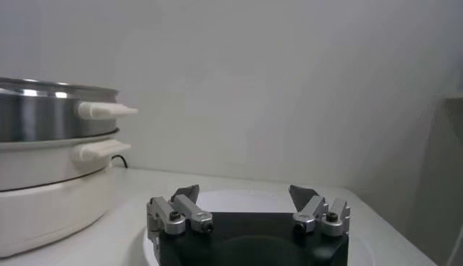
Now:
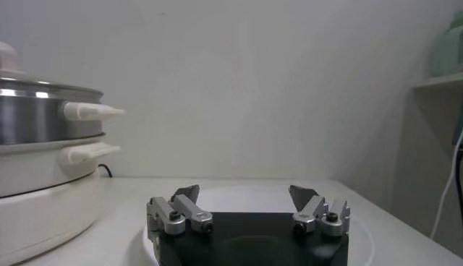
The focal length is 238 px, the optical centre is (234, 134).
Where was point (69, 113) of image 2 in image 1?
[83, 112]
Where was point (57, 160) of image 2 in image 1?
[70, 156]
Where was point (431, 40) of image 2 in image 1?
out of view
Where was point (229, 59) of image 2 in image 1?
[248, 59]
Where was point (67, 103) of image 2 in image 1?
[81, 103]
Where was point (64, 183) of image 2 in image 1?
[76, 177]
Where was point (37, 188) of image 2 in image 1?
[51, 181]
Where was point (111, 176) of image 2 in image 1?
[126, 167]
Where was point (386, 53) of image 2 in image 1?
[417, 60]
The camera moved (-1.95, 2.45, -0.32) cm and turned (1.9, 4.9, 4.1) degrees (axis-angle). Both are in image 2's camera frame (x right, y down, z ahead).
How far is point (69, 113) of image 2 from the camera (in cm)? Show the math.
Same point in image 1: (83, 112)
Lens distortion: small
Corrected for the turn = (83, 112) rotated by (-1.9, -4.9, -4.1) degrees = (52, 131)
Disparity in y = 131 - 113 = 18 px
Pixels from centre = 131 - 134 = -3 px
Depth = (focal length * move down - pixels from centre * move ahead) / disparity = (238 * 2.45 - (-3) * (-0.32)) / 18 = (583.1 - 0.96) / 18 = 582.14 / 18 = 32.3 cm
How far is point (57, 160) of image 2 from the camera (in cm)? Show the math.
Same point in image 1: (70, 156)
Lens distortion: small
Corrected for the turn = (70, 156) rotated by (-1.9, -4.9, -4.1) degrees = (40, 179)
Disparity in y = 179 - 160 = 19 px
Pixels from centre = 179 - 134 = 45 px
Depth = (focal length * move down - pixels from centre * move ahead) / disparity = (238 * 2.45 - 45 * (-0.32)) / 19 = (583.1 - (-14.4)) / 19 = 597.5 / 19 = 31.4 cm
